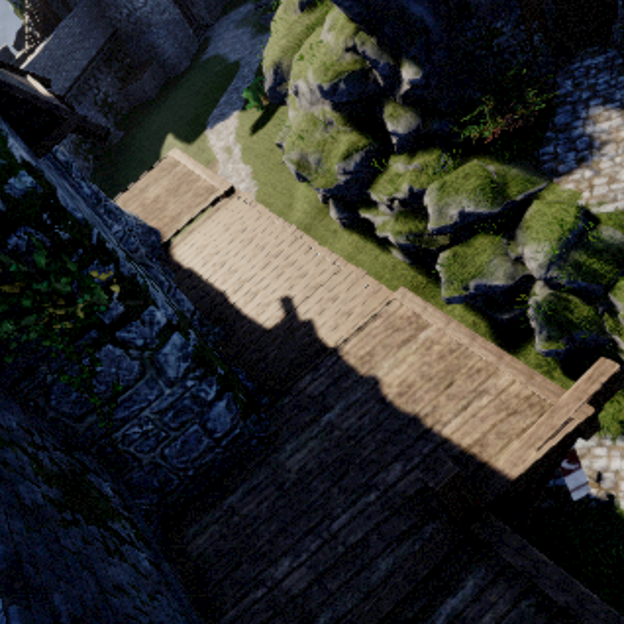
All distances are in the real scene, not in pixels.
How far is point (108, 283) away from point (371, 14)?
14498 millimetres

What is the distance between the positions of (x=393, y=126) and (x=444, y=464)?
47.3 feet

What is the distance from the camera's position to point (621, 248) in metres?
14.1

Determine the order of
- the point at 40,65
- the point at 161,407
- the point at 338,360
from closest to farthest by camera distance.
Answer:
the point at 161,407, the point at 338,360, the point at 40,65

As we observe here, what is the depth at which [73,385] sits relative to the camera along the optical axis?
320 inches

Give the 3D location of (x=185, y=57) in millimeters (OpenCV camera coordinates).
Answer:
(-9478, -18521, 51698)

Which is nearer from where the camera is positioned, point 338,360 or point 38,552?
point 38,552

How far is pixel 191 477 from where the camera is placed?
9.53 m

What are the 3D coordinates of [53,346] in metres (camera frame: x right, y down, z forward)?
(-3.16, 0.47, 7.81)

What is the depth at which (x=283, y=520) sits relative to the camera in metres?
8.25

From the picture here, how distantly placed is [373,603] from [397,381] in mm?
3316

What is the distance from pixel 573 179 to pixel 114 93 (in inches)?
1674

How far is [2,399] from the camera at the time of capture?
729 cm

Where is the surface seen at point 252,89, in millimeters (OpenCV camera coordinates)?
(-3165, -11506, 36319)

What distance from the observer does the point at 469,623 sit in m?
6.11

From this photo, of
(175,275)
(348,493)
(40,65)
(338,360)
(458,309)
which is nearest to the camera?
(348,493)

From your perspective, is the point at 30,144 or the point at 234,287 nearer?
the point at 30,144

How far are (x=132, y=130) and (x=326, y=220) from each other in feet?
93.8

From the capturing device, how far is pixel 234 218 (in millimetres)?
15749

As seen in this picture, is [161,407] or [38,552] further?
[161,407]

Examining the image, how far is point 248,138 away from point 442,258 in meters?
20.1

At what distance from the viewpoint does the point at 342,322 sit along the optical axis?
35.6 ft

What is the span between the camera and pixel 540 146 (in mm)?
17169
